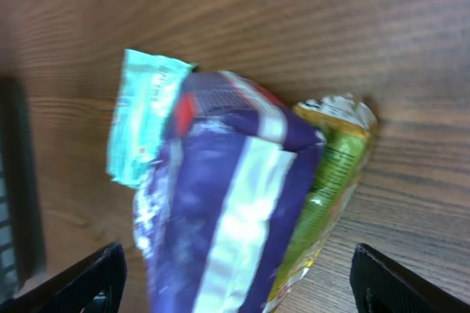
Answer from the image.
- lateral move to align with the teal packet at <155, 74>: left 2.7 inches
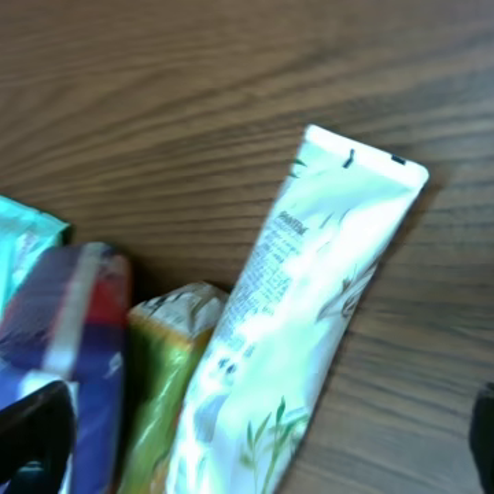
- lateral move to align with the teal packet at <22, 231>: left 6.6 inches
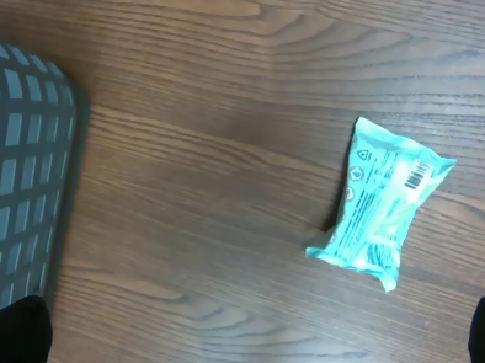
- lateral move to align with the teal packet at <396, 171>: right 4.6 inches
